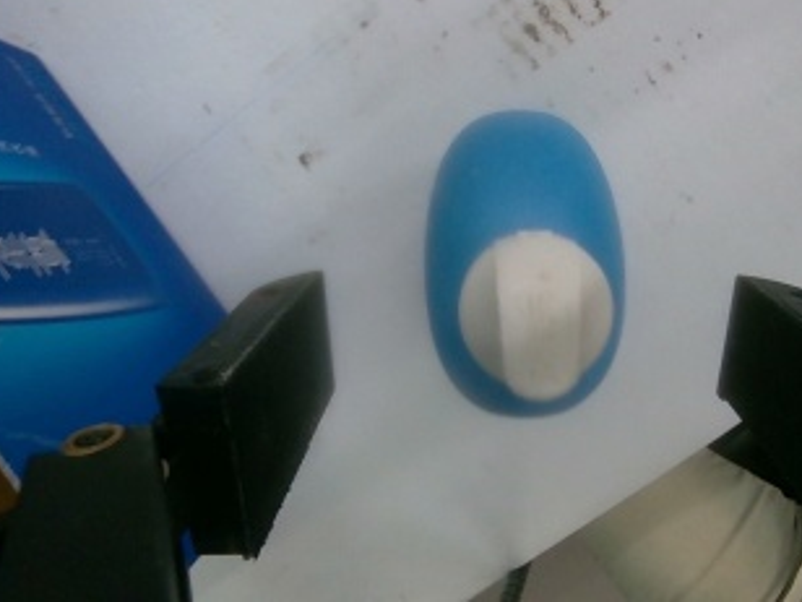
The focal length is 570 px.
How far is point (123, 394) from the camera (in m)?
0.206
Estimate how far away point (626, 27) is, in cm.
29.0
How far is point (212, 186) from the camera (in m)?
0.302
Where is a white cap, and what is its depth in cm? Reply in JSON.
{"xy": [535, 293], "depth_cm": 11.2}
